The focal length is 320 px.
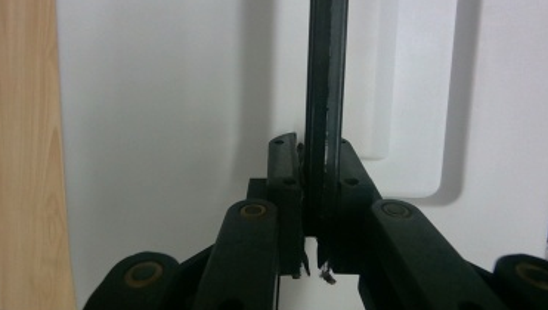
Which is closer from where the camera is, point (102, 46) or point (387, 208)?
point (387, 208)

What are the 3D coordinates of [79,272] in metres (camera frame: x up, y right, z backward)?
(-0.137, -0.228, -0.376)

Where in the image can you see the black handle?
(328, 84)

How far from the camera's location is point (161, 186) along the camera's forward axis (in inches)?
13.57

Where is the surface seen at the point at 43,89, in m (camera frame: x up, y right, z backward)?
(0.067, -0.235, -0.326)

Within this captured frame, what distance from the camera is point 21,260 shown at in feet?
1.232

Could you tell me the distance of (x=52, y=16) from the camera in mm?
307

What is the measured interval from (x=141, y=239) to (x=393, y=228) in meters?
0.348

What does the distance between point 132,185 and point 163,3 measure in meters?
0.188

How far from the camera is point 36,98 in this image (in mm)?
328

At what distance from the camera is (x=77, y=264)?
373 mm

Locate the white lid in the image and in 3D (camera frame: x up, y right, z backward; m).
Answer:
(186, 121), at (0.034, -0.089, -0.327)

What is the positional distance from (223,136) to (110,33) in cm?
14.9

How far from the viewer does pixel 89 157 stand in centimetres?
34.2

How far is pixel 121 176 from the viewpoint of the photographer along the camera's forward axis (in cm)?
34.5

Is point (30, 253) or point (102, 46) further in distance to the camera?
point (30, 253)

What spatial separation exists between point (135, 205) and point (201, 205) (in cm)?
7.4

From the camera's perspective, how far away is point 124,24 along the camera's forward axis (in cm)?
30.8

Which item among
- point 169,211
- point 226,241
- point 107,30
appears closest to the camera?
point 226,241
